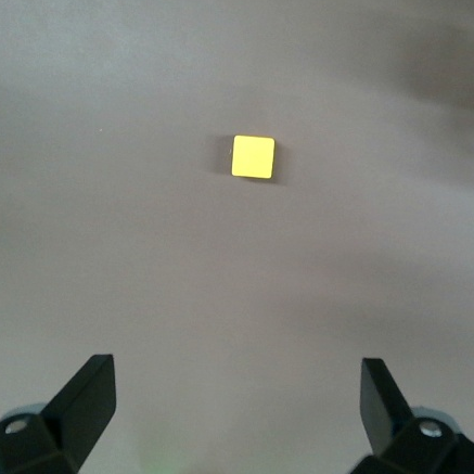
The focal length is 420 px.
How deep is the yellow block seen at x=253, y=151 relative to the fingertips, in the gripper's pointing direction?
Still 37.2 cm.
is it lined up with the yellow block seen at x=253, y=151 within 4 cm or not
No.
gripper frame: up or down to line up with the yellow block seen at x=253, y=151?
You'd move up.
